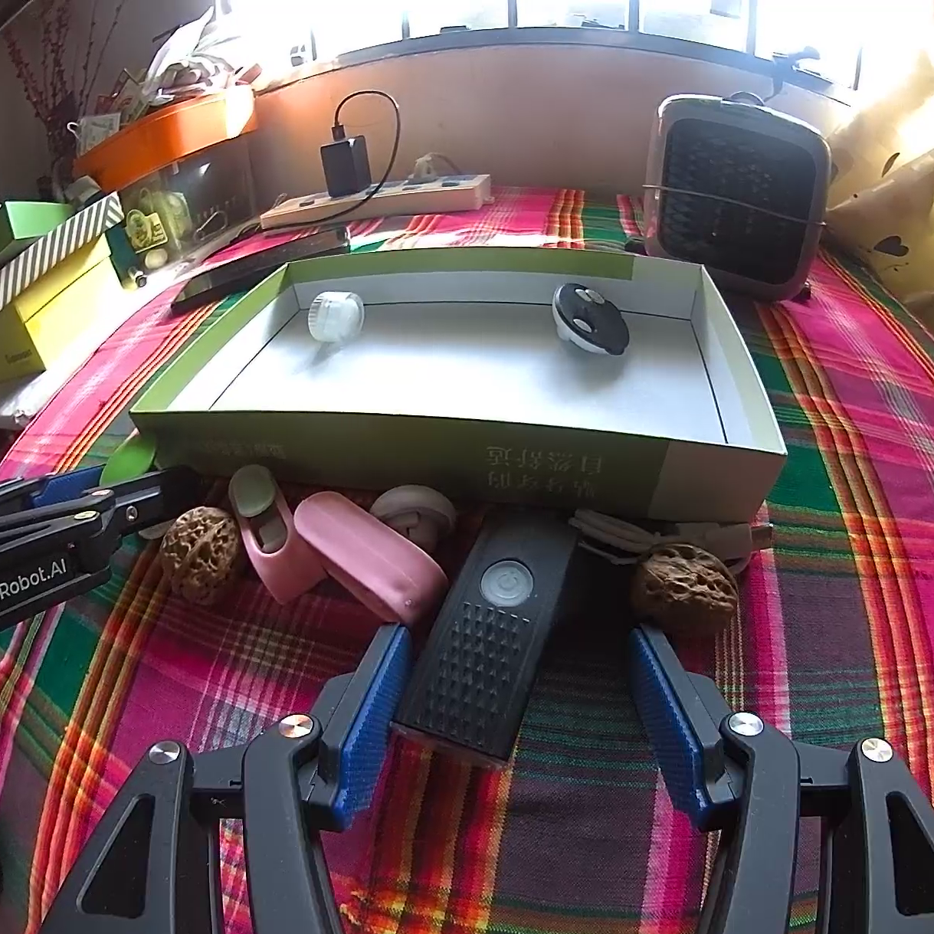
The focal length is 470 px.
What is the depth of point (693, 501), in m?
0.138
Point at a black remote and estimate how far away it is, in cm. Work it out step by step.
Pixel: (492, 631)
Endpoints: (442, 604), (543, 650)
Apparent span = sqrt((543 - 442)^2 + (650 - 604)^2) = 111 px
Physical span: about 2.7 cm
Distance from the camera = focal length * physical span / apparent span = 470 * 2.7 / 111 = 11.4 cm
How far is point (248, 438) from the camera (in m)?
0.145
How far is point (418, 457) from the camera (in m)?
0.141
